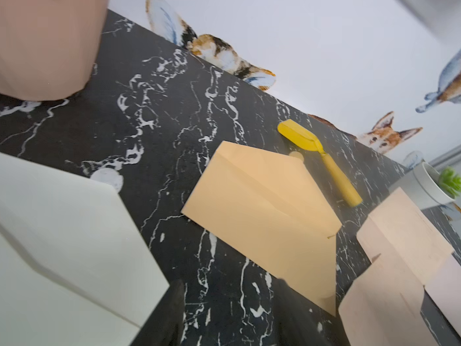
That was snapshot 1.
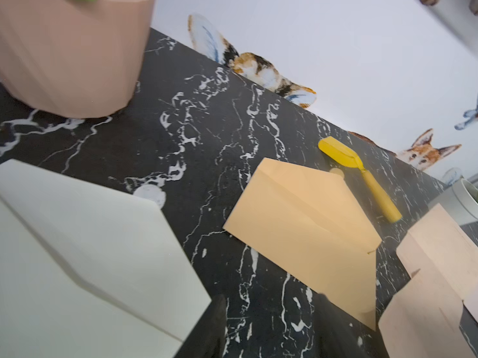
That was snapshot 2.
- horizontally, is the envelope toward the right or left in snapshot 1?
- right
